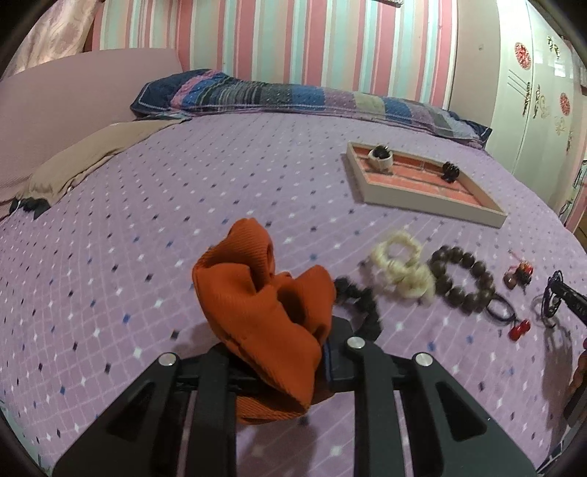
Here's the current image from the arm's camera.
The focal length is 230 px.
Determine whether the small black clip @ (450, 171) is located at a distance greater than 100 cm from the camera. Yes or no?
No

Determine whether the spot at (277, 90) is located at a distance greater than 70 cm from the camera. Yes or no?
Yes

Determine whether the orange scrunchie @ (262, 312) is located at a distance greater than 3.2 cm from the camera. Yes or no?
Yes

